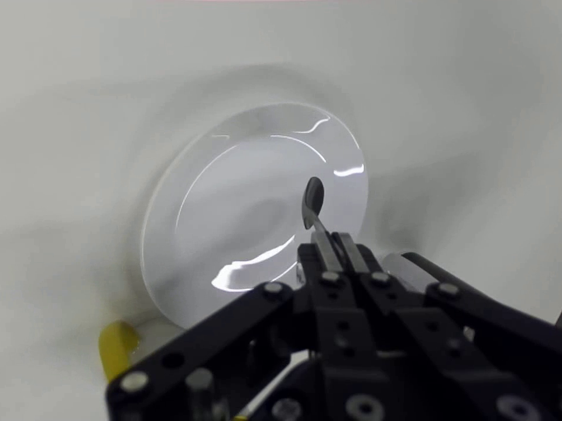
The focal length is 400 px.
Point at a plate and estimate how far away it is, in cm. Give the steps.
Location: (229, 204)
Endpoints: (141, 249), (364, 161)
Size in pixels = sqrt((364 - 141)^2 + (249 - 161)^2) = 240 px
Physical size ≈ 17.9 cm
Distance from the camera = focal length * physical size / size in pixels = 400 * 17.9 / 240 = 29.8 cm
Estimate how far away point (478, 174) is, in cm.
43.2
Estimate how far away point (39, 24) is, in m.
0.194
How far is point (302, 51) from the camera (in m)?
0.268
